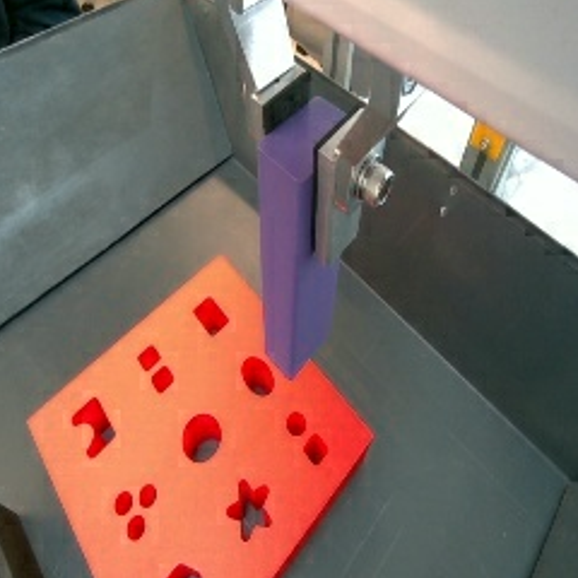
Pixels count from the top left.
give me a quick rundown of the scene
A metal gripper is holding a long purple block upright over a grey bin. Below it sits a red-orange board with holes of various shapes, including round, square and star-shaped ones.
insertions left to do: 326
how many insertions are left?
There are 326 insertions left to do.
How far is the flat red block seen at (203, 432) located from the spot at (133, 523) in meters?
roughly 0.085 metres
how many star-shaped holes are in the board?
Just one.
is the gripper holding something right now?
Yes, it has a long purple block clamped between its jaws.
